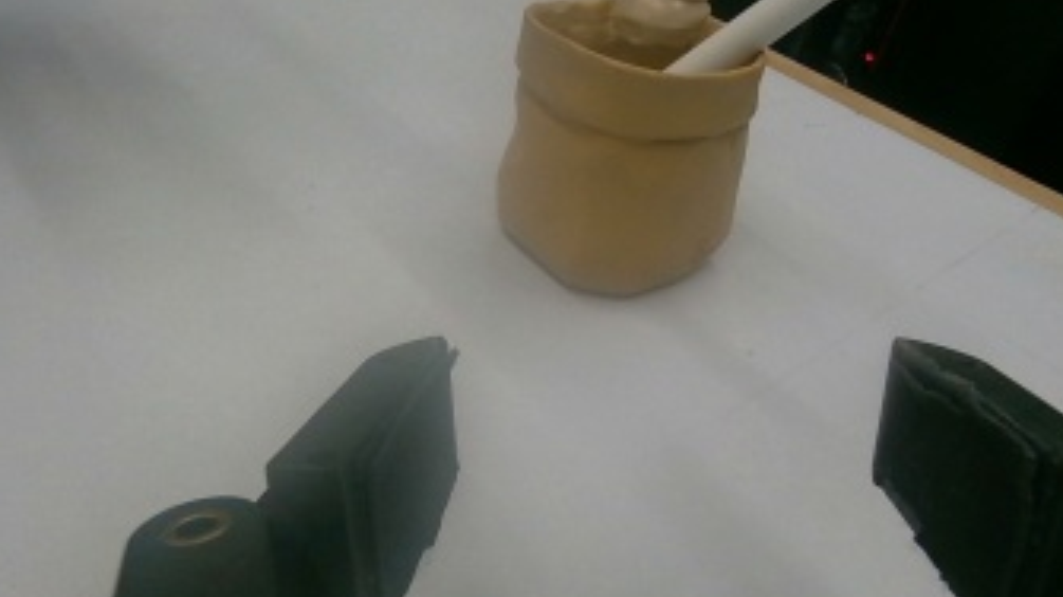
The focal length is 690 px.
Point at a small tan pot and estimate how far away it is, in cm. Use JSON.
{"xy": [629, 144], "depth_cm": 19.8}
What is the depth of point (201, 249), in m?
0.213
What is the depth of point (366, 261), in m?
0.224
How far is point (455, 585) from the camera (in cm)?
15.0
